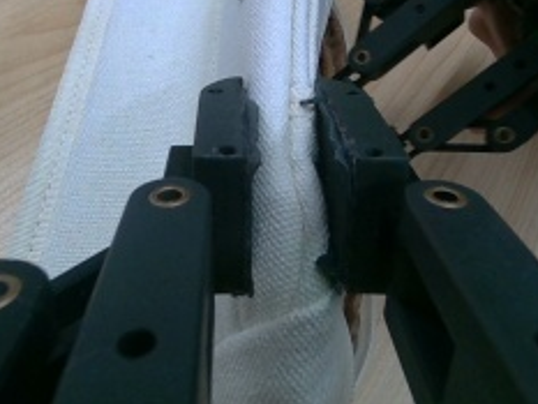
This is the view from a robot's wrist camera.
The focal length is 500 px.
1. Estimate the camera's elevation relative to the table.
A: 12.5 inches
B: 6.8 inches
B: 6.8 inches
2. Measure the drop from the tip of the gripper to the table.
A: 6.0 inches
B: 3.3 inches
B: 3.3 inches
